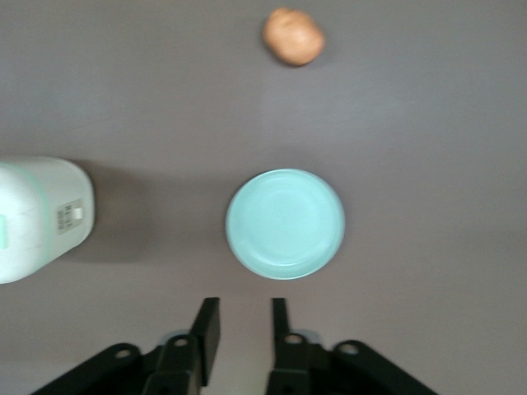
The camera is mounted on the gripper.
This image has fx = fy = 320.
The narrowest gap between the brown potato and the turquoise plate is 16.5 centimeters.
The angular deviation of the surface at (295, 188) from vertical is 83 degrees.
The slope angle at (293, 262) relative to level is 17 degrees.
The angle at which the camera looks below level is 79 degrees.
